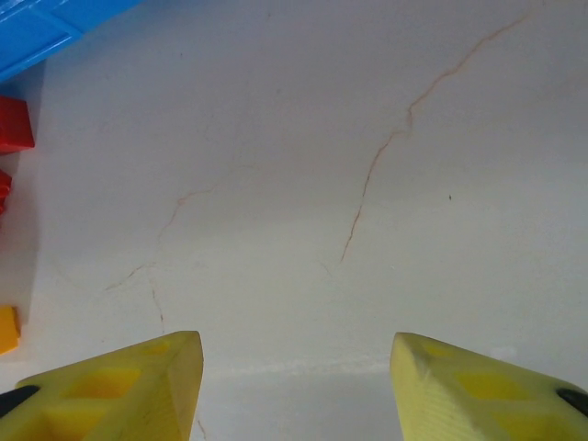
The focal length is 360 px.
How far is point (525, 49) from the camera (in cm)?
16.7
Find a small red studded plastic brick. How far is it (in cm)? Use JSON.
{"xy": [15, 123], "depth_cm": 23.2}
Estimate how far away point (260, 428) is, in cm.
22.1
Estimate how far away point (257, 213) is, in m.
0.21
